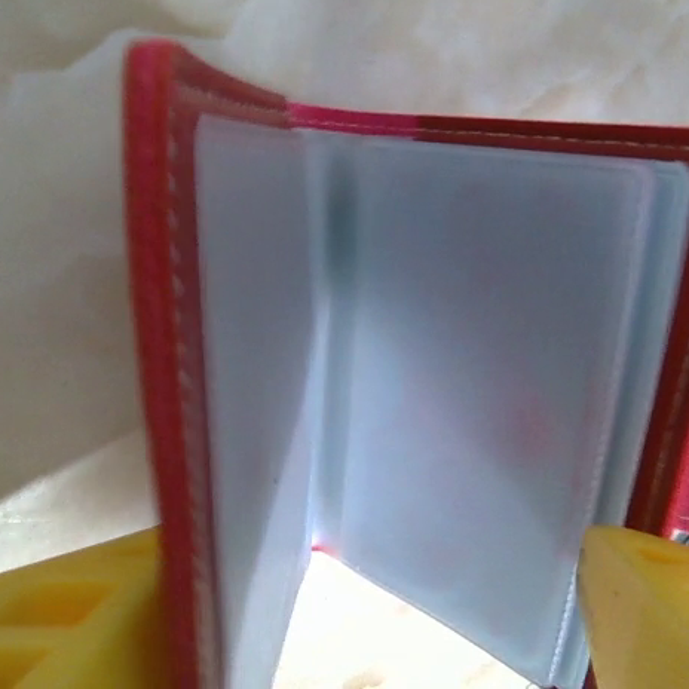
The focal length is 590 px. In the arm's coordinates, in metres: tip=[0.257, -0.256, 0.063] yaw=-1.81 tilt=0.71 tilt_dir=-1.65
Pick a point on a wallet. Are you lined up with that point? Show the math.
Wallet: pixel (431, 336)
Where the gripper would land, going straight down: (303, 470)
Offset right in the image ~ 0.020 m
Offset up in the image ~ 0.028 m
Image right, in the arm's axes = (cos(yaw), sin(yaw)) = (cos(-1.81), sin(-1.81)) = (-0.237, -0.972)
Image up, in the arm's axes = (-sin(yaw), cos(yaw)) = (0.972, -0.237)
Move = offset right * image right + offset up * image up = 0.020 * (-0.237, -0.972) + 0.028 * (0.972, -0.237) = (0.022, -0.026) m
New position = tip + move = (0.257, -0.256) + (0.022, -0.026) = (0.279, -0.282) m
Length of the move = sqrt(0.022**2 + (-0.026)**2) = 0.034 m
Lined up (within 0.02 m)? 0.034 >= 0.02, so no
